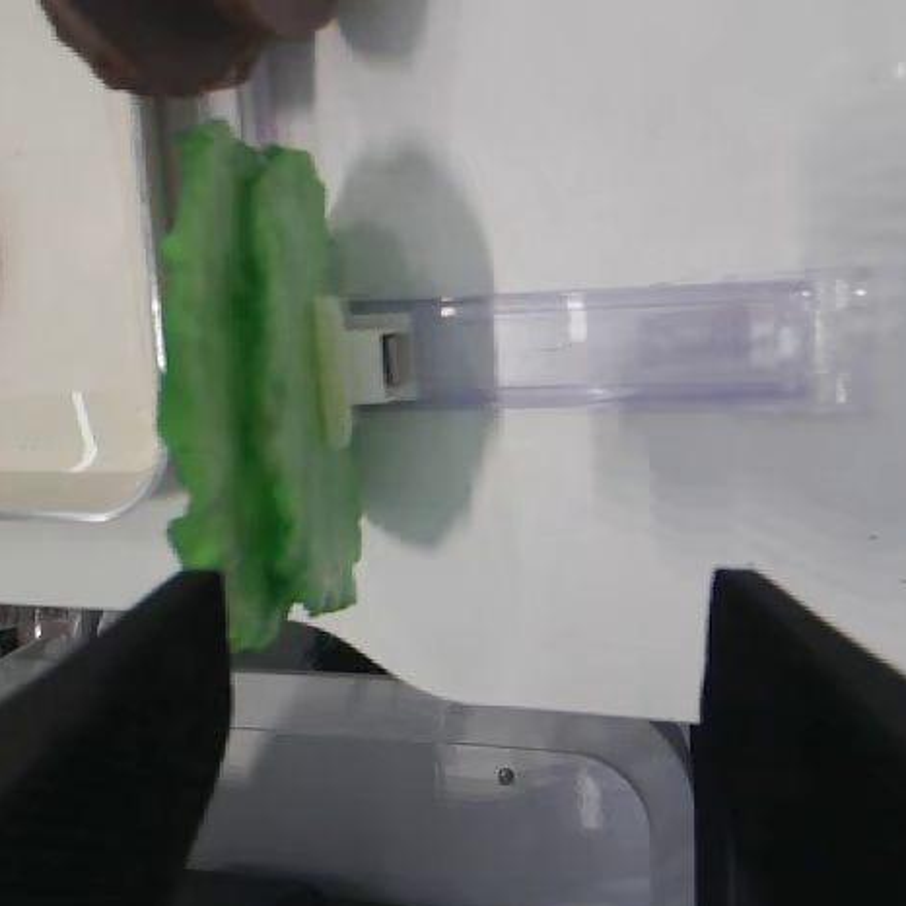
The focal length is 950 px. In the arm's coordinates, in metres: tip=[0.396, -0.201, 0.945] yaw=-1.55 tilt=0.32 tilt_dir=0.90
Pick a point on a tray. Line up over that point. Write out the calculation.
Tray: at (28, 422)
Going straight down, the gripper lands at: (601, 428)
Gap right in the picture ≈ -0.191 m
Gap up in the picture ≈ -0.006 m
Picture right, in the arm's axes = (cos(yaw), sin(yaw)) = (cos(-1.55), sin(-1.55)) = (0.021, -1.000)
Picture up, in the arm's axes = (-sin(yaw), cos(yaw)) = (1.000, 0.021)
Move = gap right × picture right + gap up × picture up = -0.191 × (0.021, -1.000) + (-0.006) × (1.000, 0.021) = (-0.010, 0.191) m
Goal = tip + move = (0.396, -0.201) + (-0.010, 0.191) = (0.386, -0.010) m
Distance to move = √((-0.010)² + 0.191²) = 0.191 m
Lined up before the move (within 0.02 m)? 0.191 ≥ 0.02, so no
